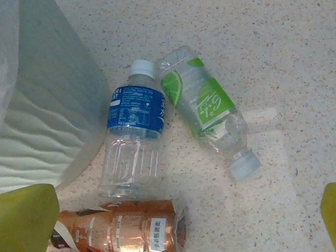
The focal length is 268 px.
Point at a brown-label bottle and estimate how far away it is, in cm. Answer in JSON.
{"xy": [125, 228], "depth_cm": 24.7}
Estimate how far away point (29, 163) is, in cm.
22.1
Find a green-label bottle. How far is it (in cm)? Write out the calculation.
Pixel: (204, 102)
Edge pixels: (166, 55), (253, 172)
Span in the image = √((253 − 166)² + (172 − 55)²) = 146 px
Actual span ≈ 16.0 cm
Distance = focal length × actual span ÷ span in the image = 268 × 16.0 ÷ 146 = 29.4 cm
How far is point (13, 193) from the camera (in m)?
0.083
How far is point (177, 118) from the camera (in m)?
0.342
